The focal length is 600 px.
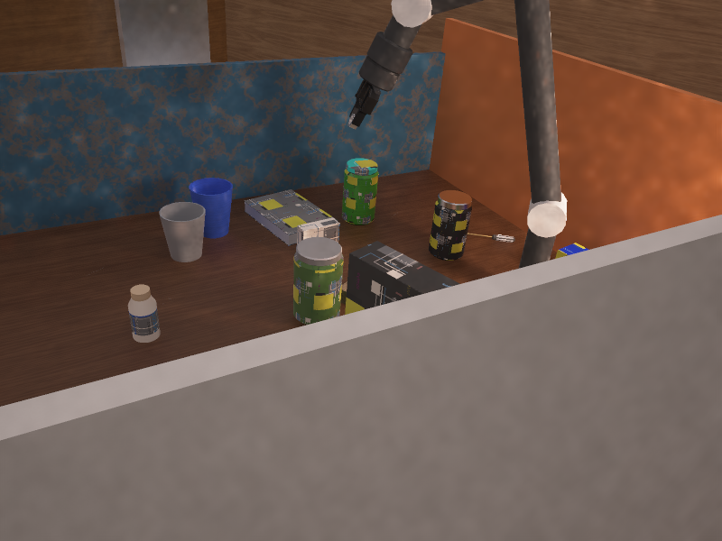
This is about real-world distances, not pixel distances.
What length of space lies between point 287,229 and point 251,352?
1.03 metres

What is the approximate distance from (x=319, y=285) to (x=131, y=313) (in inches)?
12.21

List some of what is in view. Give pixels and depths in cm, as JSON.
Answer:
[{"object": "cup", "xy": [213, 204], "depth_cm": 125.7}, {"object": "bottle", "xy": [143, 315], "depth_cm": 97.0}, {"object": "jar", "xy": [450, 224], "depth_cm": 125.1}]

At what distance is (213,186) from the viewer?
132.3 centimetres

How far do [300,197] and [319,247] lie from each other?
0.46 metres

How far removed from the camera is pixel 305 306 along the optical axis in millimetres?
1044

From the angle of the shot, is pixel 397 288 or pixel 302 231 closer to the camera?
pixel 397 288

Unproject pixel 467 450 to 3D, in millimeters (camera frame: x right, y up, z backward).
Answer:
(76, -128, -423)

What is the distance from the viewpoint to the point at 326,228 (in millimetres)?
1265

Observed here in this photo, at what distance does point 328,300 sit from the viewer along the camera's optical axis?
40.94 inches

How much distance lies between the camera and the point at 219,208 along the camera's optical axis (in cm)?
127.1

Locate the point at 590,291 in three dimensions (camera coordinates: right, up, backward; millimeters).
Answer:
(153, -14, -398)

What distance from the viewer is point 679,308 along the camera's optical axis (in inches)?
18.76

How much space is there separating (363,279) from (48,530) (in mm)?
644

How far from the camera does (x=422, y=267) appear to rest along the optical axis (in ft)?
2.86

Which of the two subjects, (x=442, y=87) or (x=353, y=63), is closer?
(x=353, y=63)

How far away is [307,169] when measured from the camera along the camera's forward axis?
5.068ft

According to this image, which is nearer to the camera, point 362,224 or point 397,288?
point 397,288
